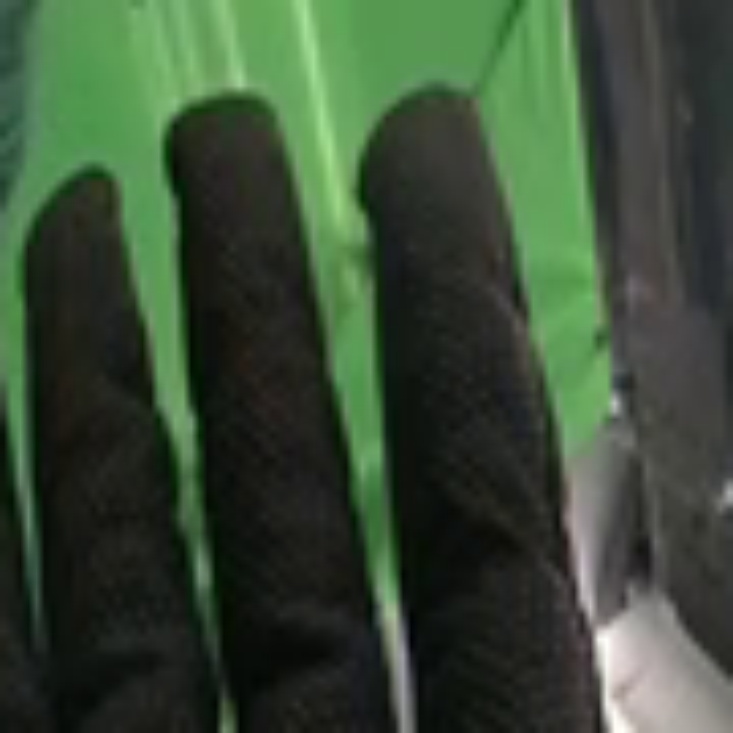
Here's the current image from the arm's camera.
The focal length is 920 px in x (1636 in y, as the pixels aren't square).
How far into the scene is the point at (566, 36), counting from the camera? 1.55 meters
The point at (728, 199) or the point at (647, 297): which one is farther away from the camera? the point at (647, 297)
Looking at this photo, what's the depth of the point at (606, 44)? 2.83 meters
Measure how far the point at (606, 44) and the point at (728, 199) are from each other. 0.46 meters
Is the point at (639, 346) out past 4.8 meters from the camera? no
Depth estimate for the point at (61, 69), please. 1.27 meters
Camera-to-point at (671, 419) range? 3.19 meters
